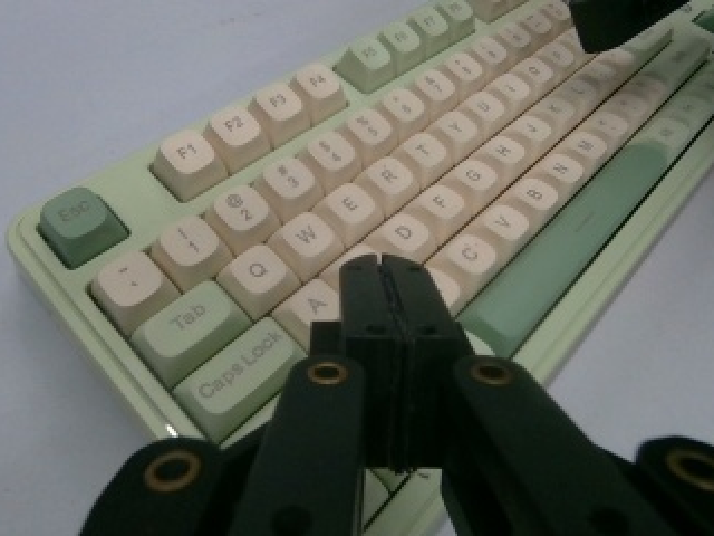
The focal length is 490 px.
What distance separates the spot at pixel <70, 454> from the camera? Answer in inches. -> 5.2 in
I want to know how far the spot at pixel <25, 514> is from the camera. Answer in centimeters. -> 12.1 cm
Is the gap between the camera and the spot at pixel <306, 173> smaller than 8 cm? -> no
